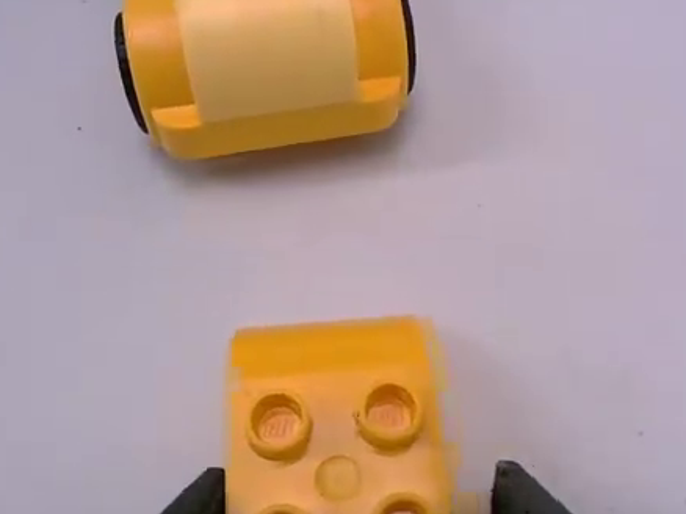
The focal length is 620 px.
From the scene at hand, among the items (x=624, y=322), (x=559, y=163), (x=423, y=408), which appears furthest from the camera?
(x=559, y=163)

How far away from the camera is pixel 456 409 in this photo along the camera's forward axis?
0.11 m

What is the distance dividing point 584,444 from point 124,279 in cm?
9.4

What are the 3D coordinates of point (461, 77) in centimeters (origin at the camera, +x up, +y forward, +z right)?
(4.6, 15.7, 3.0)

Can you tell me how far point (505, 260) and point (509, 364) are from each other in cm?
2.3

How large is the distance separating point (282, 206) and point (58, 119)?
0.203 ft

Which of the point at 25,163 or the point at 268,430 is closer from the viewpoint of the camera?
the point at 268,430

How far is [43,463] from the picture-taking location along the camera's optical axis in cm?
10.7

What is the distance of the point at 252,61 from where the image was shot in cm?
11.7

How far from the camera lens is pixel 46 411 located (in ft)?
0.37

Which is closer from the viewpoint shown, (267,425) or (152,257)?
(267,425)

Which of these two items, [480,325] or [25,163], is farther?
[25,163]

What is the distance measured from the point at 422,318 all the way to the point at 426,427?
0.04 meters

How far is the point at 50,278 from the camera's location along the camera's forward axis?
0.13m

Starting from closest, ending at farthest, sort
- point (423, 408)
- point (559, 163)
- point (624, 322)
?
1. point (423, 408)
2. point (624, 322)
3. point (559, 163)

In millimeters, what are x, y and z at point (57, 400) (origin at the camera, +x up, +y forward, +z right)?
(-26, 113, -53)

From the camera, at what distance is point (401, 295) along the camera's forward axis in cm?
12.4

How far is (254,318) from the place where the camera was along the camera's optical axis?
122mm

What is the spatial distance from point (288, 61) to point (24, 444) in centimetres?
8.5

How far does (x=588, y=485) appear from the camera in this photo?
103 millimetres

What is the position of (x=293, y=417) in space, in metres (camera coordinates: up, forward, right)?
(-0.023, 0.088, -0.007)

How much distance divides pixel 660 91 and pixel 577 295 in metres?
0.07

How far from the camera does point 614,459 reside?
0.10m
